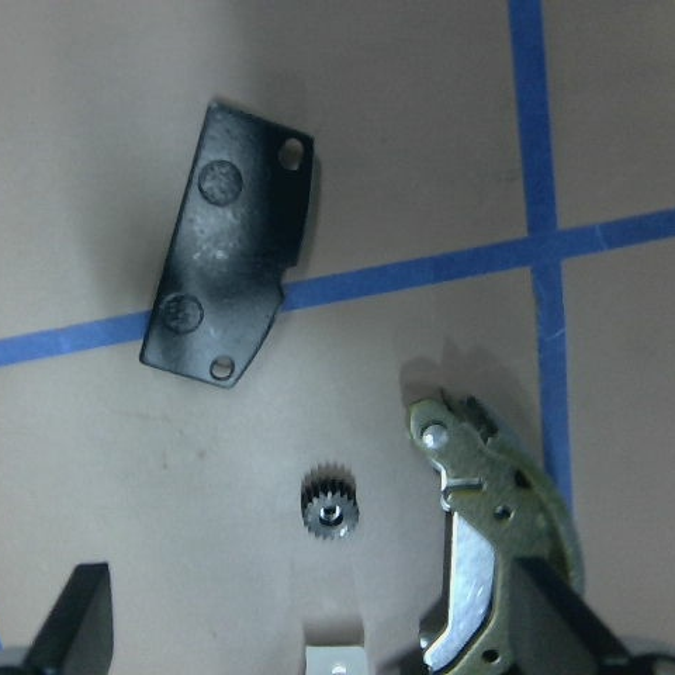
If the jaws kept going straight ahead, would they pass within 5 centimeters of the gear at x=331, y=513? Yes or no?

yes

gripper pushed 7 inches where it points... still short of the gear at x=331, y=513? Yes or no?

no

